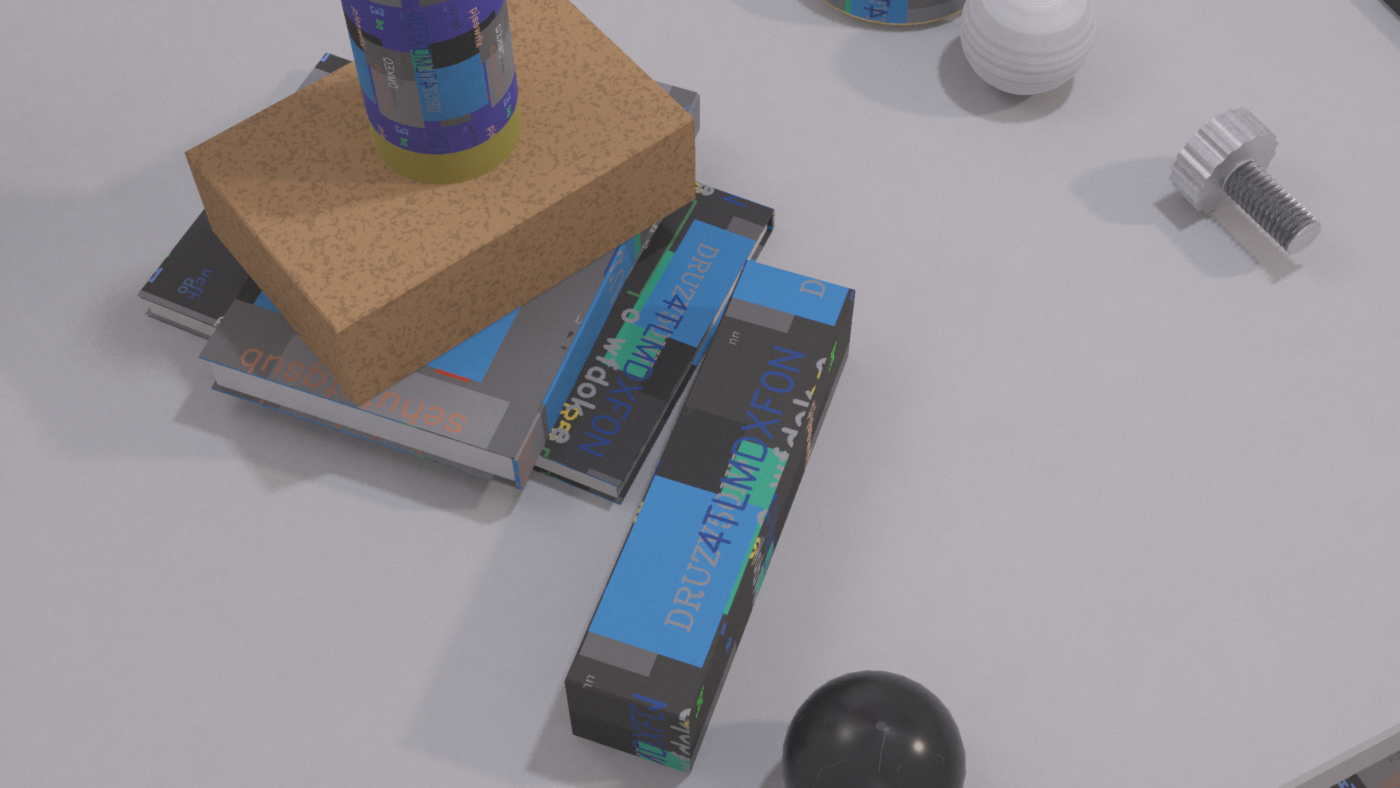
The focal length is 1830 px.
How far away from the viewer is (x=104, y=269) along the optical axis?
678 millimetres

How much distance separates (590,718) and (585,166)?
0.593ft

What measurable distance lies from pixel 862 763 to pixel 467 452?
0.175 m

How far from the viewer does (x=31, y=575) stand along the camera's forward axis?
60.7cm

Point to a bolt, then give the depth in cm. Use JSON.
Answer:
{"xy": [1241, 177], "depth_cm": 66.7}

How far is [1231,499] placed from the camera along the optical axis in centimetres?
62.2

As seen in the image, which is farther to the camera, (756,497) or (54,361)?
(54,361)

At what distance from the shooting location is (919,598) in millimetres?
601

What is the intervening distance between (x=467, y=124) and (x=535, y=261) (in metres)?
0.056

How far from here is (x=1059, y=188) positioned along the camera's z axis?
0.698 m

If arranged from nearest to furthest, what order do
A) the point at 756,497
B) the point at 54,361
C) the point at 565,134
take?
the point at 756,497, the point at 565,134, the point at 54,361

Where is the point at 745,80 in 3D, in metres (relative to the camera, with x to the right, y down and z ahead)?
(0.018, -0.125, 0.729)

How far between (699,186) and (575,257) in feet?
0.248

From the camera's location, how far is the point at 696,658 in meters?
0.544

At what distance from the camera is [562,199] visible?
1.967ft

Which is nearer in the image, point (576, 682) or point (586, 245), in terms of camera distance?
point (576, 682)

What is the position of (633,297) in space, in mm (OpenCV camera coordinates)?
(-24, -35, 654)

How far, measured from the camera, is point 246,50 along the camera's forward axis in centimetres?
73.9
